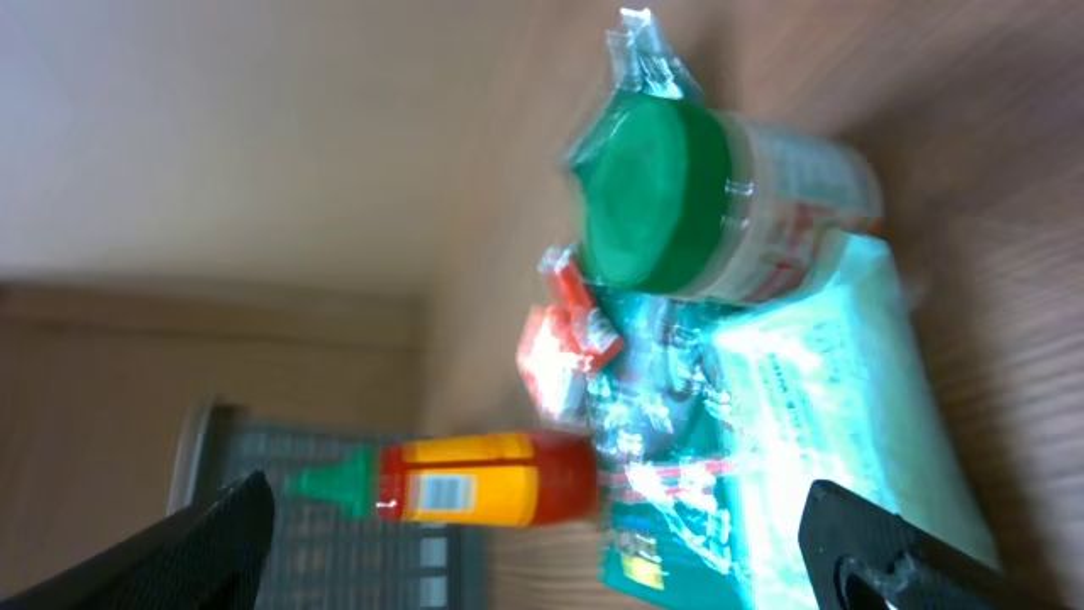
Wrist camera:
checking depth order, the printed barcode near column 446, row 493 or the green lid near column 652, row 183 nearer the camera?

The green lid.

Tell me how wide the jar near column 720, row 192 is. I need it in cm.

About 5.9 cm across.

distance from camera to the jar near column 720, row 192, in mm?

163 mm or so.

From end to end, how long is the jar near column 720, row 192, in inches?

Around 4.1 in, longest side.

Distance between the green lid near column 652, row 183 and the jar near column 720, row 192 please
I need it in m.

roughly 0.022 m

